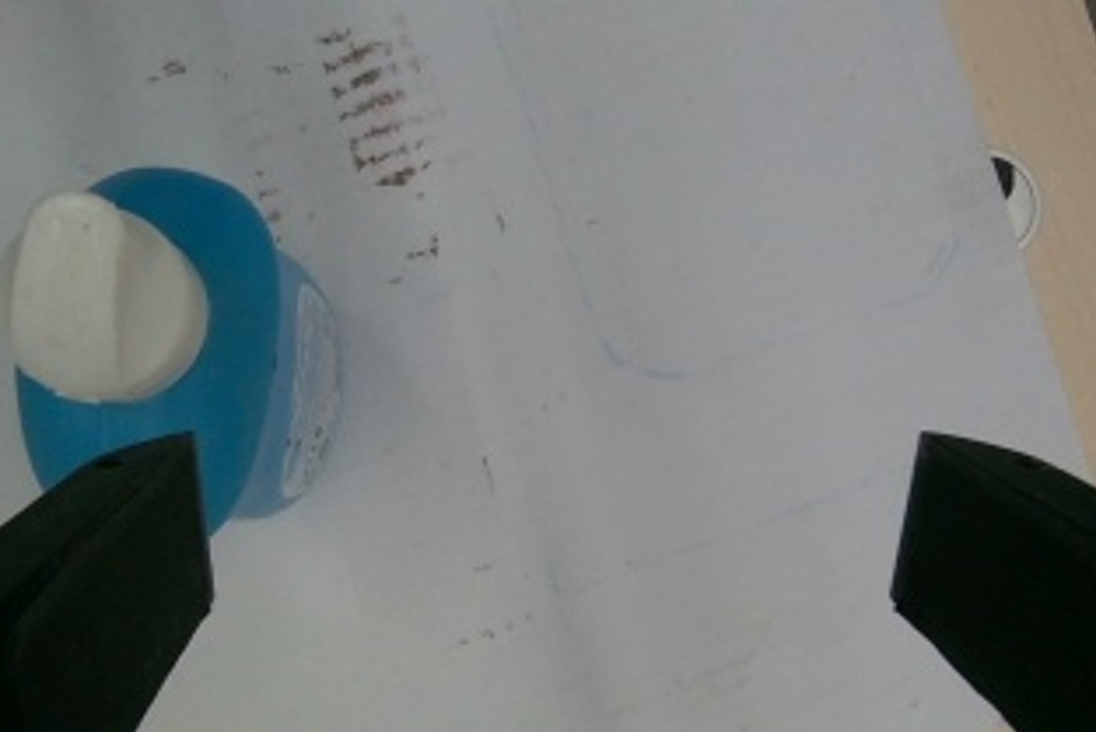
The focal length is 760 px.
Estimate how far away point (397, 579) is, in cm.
31.8
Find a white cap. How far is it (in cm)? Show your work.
Location: (110, 306)
Edge pixels: (108, 201), (108, 401)
Size in the image = 401 - 201 = 200 px
Actual size ~ 3.3 cm
Depth = focal length * actual size / size in the image = 760 * 3.3 / 200 = 12.5 cm
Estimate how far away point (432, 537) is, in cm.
31.9
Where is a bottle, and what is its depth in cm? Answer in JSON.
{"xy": [169, 320], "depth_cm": 12.8}
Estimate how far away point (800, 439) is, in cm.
33.5
